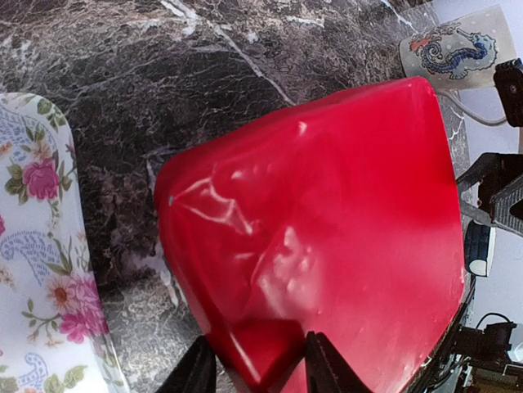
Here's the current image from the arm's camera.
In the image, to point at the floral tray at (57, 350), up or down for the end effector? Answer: down
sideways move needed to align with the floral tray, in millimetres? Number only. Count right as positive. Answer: -89
